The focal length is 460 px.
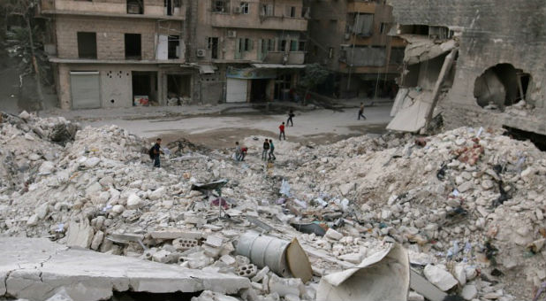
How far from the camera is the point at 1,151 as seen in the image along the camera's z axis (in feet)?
47.9

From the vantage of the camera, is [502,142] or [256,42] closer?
[502,142]

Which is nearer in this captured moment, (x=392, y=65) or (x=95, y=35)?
(x=95, y=35)

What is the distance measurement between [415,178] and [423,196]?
0.94m

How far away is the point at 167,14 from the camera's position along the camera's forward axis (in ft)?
93.7

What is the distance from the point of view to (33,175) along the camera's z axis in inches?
548

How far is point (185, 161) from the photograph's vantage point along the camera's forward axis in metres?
16.9

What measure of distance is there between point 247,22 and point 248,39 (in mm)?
1283

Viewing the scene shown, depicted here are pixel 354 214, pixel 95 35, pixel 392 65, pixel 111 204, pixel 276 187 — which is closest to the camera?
pixel 111 204

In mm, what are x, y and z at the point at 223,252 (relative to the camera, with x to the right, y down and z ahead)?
(-903, 1846, 8250)

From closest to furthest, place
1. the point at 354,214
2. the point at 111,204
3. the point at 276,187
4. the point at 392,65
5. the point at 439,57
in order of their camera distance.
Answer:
the point at 111,204, the point at 354,214, the point at 276,187, the point at 439,57, the point at 392,65

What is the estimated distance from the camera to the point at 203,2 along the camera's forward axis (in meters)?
29.5

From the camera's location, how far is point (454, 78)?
19.8 meters

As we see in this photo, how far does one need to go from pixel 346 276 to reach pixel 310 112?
1012 inches

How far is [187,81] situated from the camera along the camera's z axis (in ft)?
104

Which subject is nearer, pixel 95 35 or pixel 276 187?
pixel 276 187

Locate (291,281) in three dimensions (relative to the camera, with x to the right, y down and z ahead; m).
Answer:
(0.28, 2.06, 7.16)

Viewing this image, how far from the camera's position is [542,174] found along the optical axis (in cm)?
1203

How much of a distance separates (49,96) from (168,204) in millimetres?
22752

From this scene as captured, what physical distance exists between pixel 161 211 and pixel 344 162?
839 centimetres

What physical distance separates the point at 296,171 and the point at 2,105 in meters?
19.4

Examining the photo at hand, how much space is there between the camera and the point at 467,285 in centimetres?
872

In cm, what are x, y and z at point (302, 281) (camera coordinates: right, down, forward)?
(51, 224, 780)
